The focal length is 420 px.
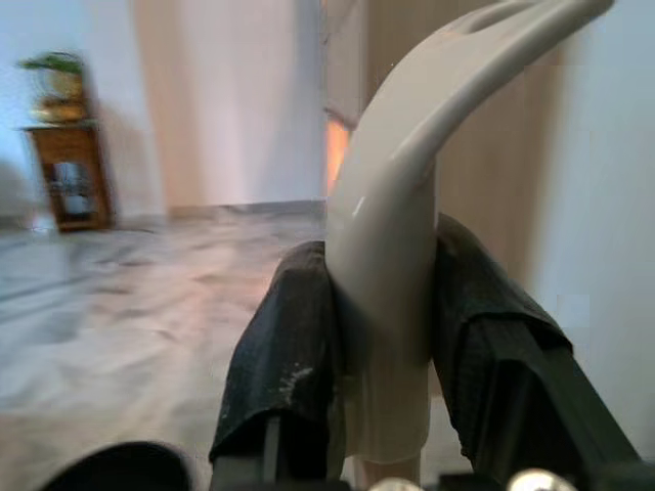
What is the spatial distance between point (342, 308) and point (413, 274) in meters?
0.015

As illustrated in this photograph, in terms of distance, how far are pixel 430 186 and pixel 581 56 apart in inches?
39.81

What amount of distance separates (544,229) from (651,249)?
0.253m

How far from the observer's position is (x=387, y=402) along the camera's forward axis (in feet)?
0.272

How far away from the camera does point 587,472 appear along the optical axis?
2.50 inches

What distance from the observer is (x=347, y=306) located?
0.075m

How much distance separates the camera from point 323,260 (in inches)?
3.14

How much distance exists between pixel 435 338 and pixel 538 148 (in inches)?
39.64

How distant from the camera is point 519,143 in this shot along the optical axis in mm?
933

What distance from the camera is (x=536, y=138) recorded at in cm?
93.2

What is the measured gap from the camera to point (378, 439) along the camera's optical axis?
8.9cm

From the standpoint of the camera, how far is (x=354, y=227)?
7.0cm

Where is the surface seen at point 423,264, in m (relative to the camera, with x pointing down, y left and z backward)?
(0.004, -0.016, -0.070)

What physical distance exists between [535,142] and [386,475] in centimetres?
99.4

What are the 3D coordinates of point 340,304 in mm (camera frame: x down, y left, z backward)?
(12, -2, -75)

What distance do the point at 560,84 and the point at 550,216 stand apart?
292mm

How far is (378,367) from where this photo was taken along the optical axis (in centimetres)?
7.9

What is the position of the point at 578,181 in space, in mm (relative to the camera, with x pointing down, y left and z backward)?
(-121, -531, -870)
